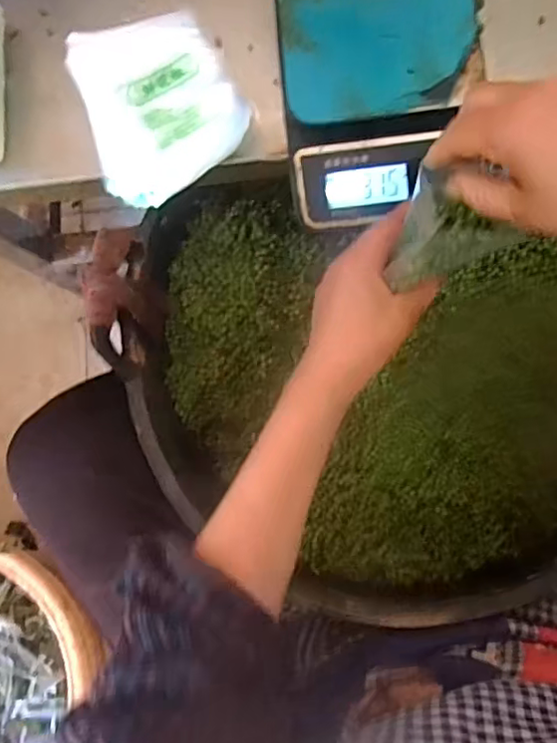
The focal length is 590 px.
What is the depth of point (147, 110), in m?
0.474
